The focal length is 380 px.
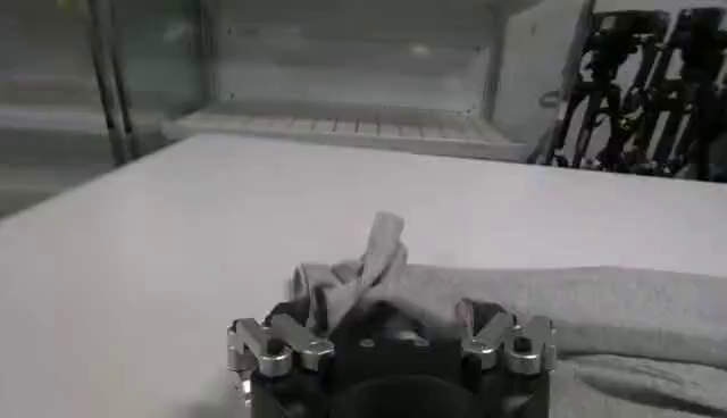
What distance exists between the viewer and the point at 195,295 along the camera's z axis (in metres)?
0.254

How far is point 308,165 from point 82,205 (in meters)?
0.259

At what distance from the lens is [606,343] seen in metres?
0.236

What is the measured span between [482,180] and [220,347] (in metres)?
0.406

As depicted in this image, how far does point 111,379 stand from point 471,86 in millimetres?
1262

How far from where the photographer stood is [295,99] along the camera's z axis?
49.32 inches

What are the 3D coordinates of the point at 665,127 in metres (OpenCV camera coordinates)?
(0.885, -0.254, 1.095)

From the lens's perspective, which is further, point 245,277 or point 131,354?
point 245,277

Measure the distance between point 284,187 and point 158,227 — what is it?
5.71 inches

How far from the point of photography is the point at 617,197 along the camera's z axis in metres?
0.495

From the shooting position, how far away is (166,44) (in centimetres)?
96.2

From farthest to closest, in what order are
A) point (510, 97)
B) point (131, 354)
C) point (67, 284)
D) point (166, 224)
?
point (510, 97), point (166, 224), point (67, 284), point (131, 354)

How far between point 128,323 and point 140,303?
18 millimetres

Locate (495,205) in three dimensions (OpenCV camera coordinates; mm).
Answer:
(155, -11, 441)

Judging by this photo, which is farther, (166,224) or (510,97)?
(510,97)

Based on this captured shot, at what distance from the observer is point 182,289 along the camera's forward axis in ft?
0.849

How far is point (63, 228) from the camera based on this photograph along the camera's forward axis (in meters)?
0.315

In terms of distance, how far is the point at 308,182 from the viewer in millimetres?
462

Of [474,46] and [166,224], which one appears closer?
[166,224]

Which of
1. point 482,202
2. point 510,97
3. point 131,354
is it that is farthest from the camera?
point 510,97

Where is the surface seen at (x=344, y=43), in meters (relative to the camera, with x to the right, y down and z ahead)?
(-0.063, -0.540, 1.186)

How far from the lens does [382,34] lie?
1175mm

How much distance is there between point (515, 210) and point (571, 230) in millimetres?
62
